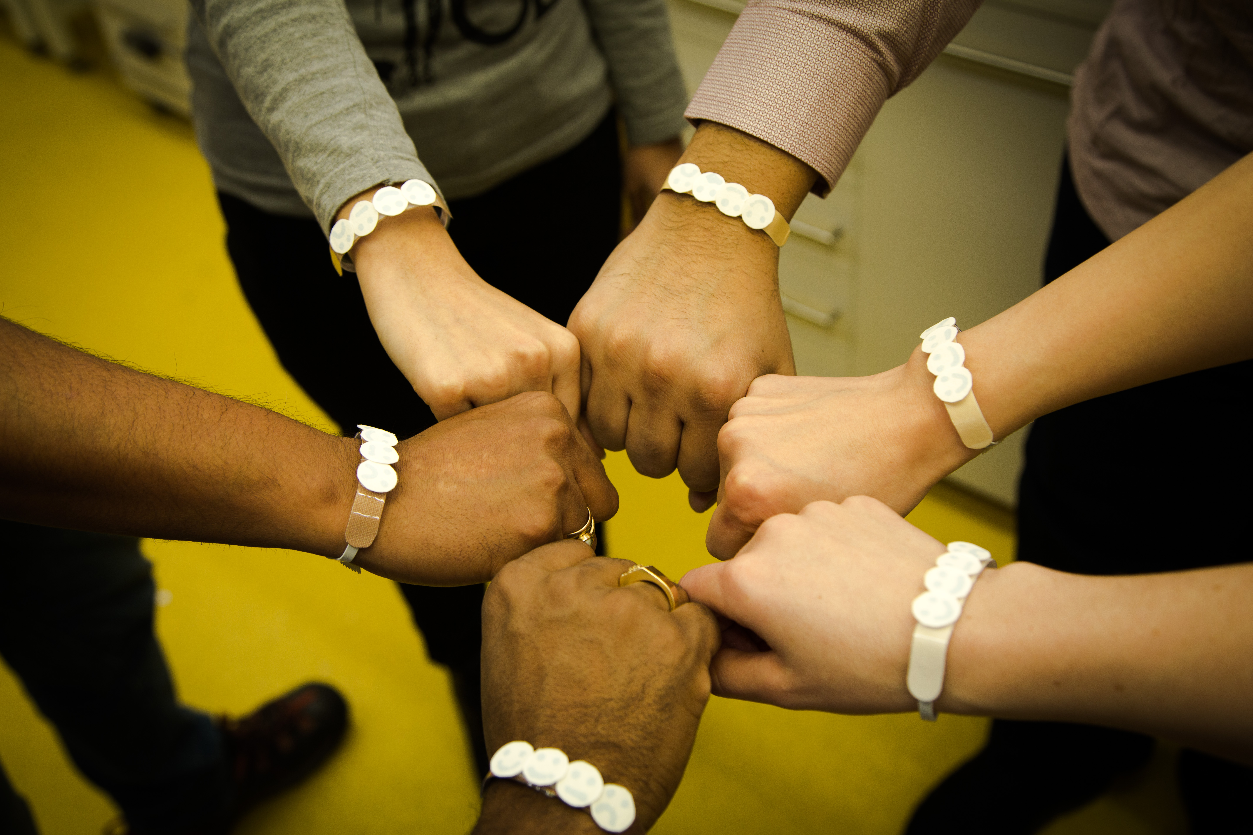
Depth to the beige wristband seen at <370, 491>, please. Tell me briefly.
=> Estimated at 46.9 centimetres.
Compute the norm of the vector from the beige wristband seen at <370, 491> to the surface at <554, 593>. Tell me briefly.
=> Somewhere around 9.6 centimetres.
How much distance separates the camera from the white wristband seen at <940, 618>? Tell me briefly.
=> Roughly 39.3 centimetres.
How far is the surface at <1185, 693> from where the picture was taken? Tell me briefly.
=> 36.0 centimetres from the camera.
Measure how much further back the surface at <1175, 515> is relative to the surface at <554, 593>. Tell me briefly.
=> 13.6 centimetres more distance.
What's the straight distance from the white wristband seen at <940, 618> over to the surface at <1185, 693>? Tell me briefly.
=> About 8.2 centimetres apart.
